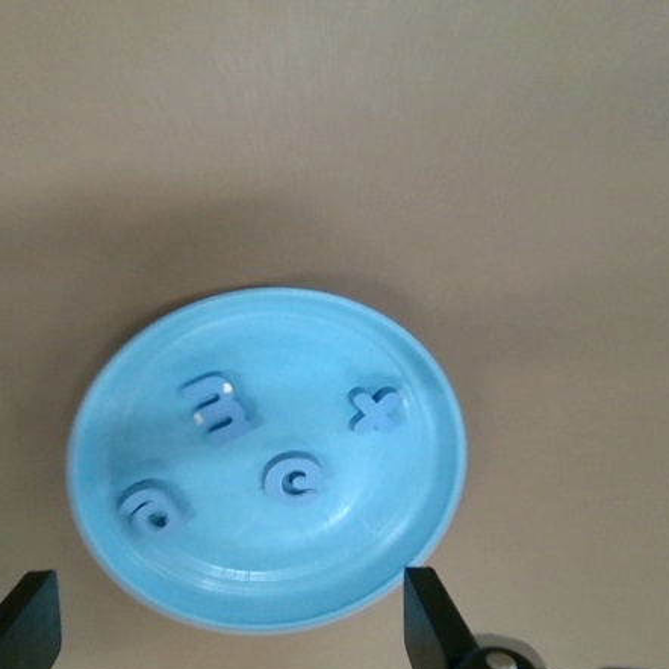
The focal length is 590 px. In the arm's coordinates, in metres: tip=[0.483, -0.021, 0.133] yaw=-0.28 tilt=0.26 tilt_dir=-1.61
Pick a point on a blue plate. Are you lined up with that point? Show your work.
Blue plate: at (268, 453)
Going straight down, the gripper lands at: (227, 387)
Error right in the picture ~ 0.021 m
Error up in the picture ~ -0.041 m
Picture right, in the arm's axes = (cos(yaw), sin(yaw)) = (cos(-0.28), sin(-0.28)) = (0.961, -0.276)
Picture up, in the arm's axes = (-sin(yaw), cos(yaw)) = (0.276, 0.961)
Move = error right * picture right + error up * picture up = 0.021 * (0.961, -0.276) + (-0.041) * (0.276, 0.961) = (0.009, -0.045) m
New position = tip + move = (0.483, -0.021) + (0.009, -0.045) = (0.492, -0.066) m
Length of the move = sqrt(0.009**2 + (-0.045)**2) = 0.046 m
Lined up (within 0.02 m)? 0.046 >= 0.02, so no
